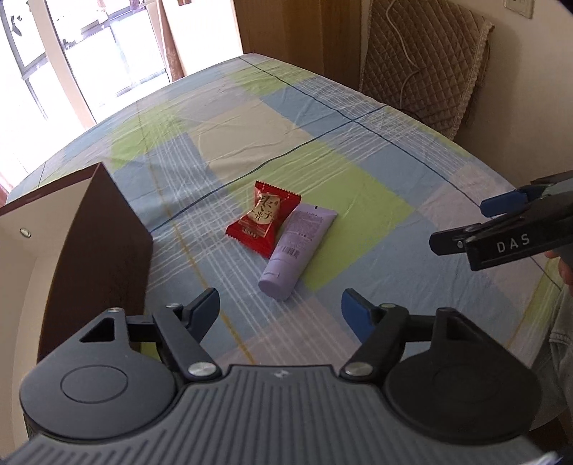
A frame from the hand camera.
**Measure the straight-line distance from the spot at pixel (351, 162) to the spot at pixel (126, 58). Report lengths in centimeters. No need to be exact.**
approximately 269 cm

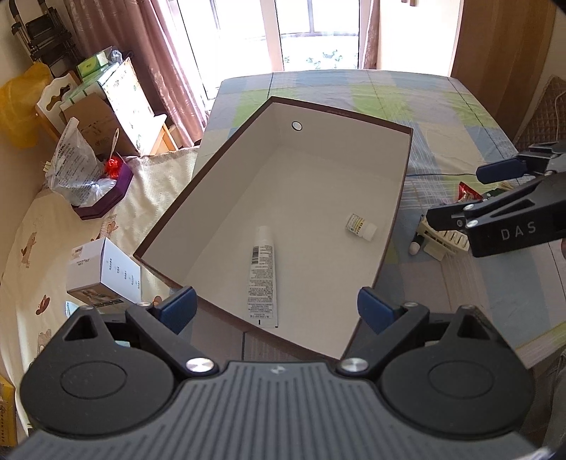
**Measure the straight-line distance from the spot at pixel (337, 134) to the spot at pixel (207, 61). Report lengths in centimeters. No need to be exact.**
approximately 178 cm

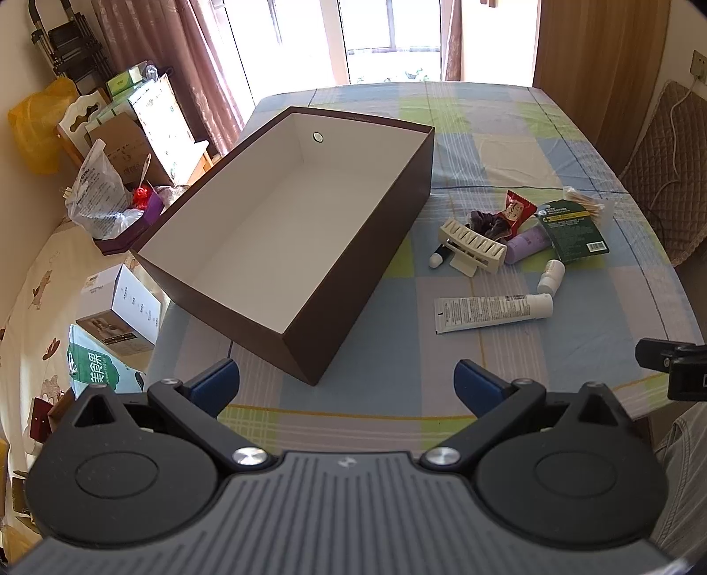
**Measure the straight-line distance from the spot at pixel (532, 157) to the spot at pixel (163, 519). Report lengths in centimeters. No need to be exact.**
approximately 68 cm

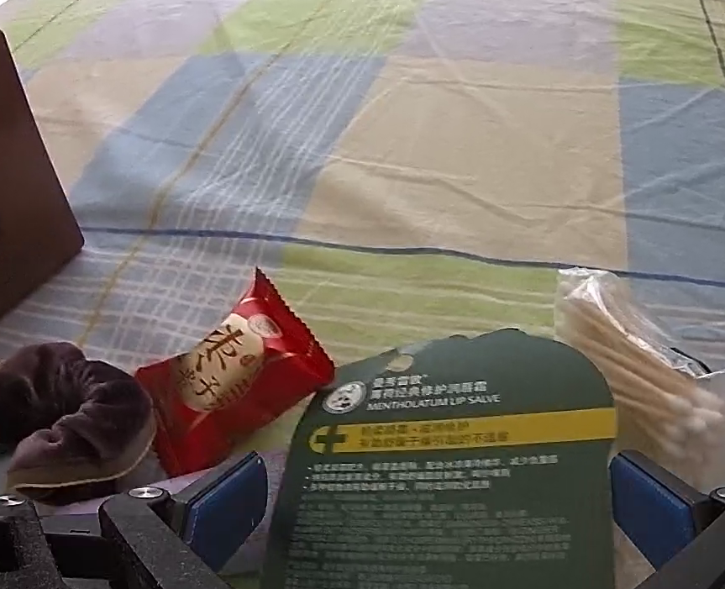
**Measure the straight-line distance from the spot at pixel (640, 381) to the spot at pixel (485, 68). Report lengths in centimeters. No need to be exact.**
approximately 26 cm

